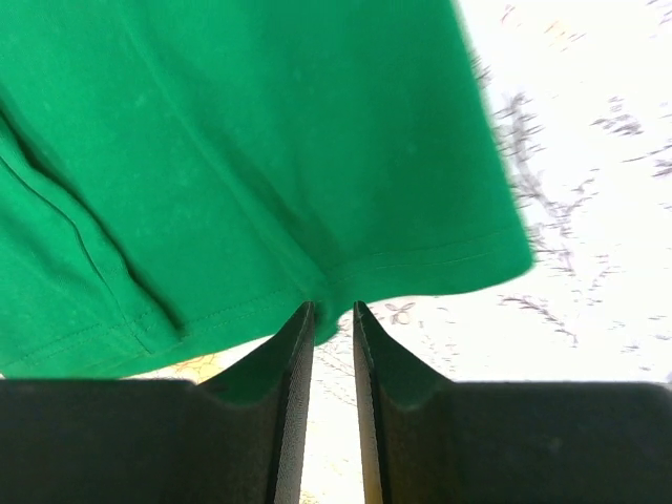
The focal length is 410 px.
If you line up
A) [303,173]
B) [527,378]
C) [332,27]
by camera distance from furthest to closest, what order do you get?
[527,378]
[303,173]
[332,27]

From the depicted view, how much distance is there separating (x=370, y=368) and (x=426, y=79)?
0.324 ft

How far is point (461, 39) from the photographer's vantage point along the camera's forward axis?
0.426ft

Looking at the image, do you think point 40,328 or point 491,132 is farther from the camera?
point 40,328

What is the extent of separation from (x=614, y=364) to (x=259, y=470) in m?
0.182

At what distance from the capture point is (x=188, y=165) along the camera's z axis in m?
0.160

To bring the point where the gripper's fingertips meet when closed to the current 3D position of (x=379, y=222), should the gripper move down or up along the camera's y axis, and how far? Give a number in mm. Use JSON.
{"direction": "up", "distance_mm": 33}

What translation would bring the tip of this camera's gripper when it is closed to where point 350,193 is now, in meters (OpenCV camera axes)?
(0.007, -0.043, 0.009)

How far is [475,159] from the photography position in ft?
0.483

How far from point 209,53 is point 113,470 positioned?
141 millimetres

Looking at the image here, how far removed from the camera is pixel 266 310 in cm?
18.6

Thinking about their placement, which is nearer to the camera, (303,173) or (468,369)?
(303,173)

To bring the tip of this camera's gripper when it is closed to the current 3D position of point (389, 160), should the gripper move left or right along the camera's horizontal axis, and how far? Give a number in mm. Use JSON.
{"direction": "right", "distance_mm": 21}

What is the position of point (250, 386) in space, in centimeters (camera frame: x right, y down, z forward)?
(-1.5, 2.3, 7.4)

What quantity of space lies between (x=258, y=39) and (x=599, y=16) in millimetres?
107

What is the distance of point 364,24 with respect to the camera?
5.17 inches

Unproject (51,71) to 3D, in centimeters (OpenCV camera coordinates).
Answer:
(-10.3, -6.7, 14.8)

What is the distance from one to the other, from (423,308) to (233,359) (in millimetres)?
97

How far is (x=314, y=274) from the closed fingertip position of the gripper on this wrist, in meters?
0.030

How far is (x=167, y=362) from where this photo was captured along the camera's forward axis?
0.671ft

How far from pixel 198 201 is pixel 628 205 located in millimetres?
164

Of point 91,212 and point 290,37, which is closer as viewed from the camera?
point 290,37

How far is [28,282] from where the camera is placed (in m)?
0.182

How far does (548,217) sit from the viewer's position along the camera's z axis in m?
0.155

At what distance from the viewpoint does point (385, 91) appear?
0.141 meters

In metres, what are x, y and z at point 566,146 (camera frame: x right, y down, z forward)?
(0.081, -0.039, 0.143)

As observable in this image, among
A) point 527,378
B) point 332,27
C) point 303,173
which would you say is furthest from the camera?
point 527,378
